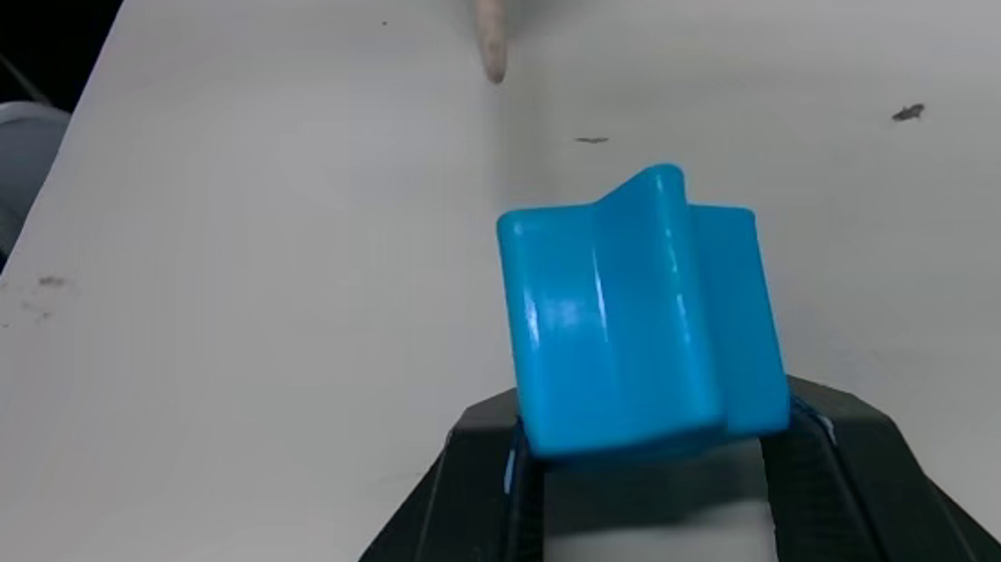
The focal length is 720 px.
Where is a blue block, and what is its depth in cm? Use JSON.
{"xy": [637, 293], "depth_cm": 7.7}
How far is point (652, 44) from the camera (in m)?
0.14
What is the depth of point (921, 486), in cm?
6.7
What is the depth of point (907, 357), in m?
0.10
